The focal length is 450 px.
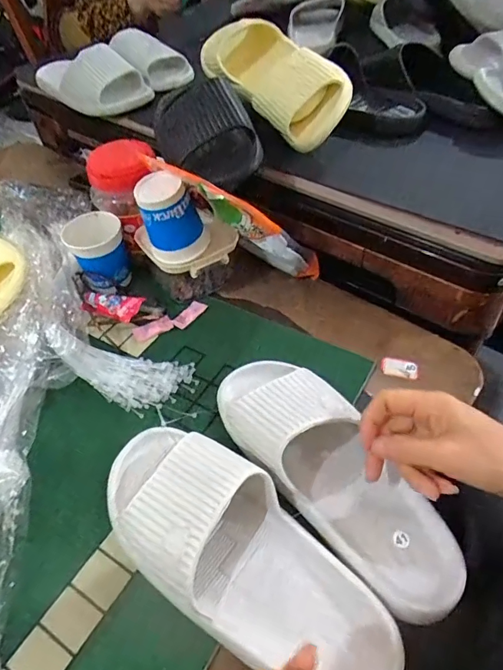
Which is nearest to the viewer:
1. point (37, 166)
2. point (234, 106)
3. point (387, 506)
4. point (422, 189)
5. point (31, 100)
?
point (387, 506)

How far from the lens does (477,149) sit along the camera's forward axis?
0.60 m

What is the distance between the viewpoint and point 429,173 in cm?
66.4

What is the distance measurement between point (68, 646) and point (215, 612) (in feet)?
0.37

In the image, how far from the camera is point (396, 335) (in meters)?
0.51

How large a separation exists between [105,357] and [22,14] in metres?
1.49

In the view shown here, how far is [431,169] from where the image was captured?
655 millimetres

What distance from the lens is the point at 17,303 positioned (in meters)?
0.51

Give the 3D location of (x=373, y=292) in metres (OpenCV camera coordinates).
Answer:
(0.158, -0.054, 0.579)

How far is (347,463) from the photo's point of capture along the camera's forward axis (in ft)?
1.31

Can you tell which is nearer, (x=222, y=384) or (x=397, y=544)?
(x=397, y=544)

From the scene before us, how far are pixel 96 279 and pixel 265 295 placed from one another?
0.22 metres

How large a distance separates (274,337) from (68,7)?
1.39 metres

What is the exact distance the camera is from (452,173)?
2.147ft

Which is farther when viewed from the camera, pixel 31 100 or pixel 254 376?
pixel 31 100

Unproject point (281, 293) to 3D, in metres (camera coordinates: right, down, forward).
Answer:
(0.039, -0.054, 0.584)

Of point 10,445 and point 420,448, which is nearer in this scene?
point 420,448

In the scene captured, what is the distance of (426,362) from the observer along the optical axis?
485 millimetres

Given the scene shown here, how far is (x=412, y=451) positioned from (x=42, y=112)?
0.90 m

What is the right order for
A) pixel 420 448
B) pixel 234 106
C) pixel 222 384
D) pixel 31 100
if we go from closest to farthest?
pixel 420 448 → pixel 222 384 → pixel 234 106 → pixel 31 100

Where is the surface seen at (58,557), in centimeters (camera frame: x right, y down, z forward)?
(-15.8, 18.2, 36.7)

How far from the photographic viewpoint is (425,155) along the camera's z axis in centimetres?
62.6

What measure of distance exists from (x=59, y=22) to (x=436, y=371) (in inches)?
61.66
